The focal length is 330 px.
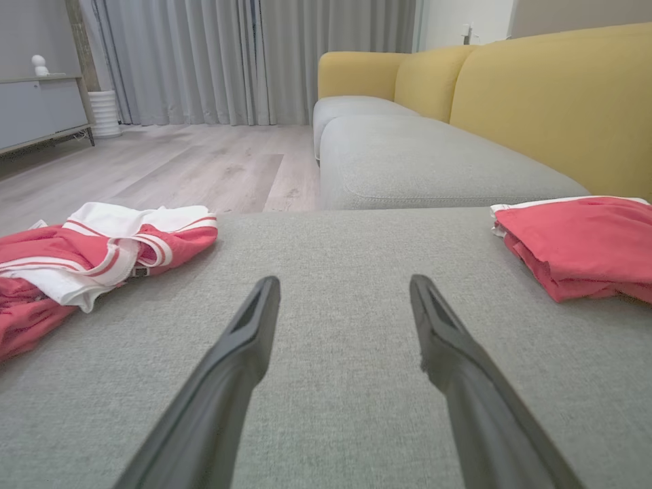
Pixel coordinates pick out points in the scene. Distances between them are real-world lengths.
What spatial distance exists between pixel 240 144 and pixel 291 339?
2.680m

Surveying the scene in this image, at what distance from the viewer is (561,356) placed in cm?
20.6

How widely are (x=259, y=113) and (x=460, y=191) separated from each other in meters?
3.359

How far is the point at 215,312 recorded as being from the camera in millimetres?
251

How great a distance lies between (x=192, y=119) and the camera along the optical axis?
11.827 ft

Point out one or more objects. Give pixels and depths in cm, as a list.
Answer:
- folded garment (608, 255): 24.0 cm

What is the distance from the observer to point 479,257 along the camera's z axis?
0.313 metres

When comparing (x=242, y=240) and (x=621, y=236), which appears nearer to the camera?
(x=621, y=236)

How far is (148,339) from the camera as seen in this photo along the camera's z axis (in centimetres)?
23.0

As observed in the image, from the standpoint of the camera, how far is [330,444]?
0.166 m

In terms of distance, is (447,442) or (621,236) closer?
(447,442)

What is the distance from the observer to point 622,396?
181mm

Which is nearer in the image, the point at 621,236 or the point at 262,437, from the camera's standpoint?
the point at 262,437

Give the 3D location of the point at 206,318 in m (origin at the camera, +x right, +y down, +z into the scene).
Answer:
(-0.088, 0.055, 0.246)

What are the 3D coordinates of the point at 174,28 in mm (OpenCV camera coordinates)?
(-1437, -2064, 3250)

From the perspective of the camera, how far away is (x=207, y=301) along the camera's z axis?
26.3 cm

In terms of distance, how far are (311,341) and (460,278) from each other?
0.145m

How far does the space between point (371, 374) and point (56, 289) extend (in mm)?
225
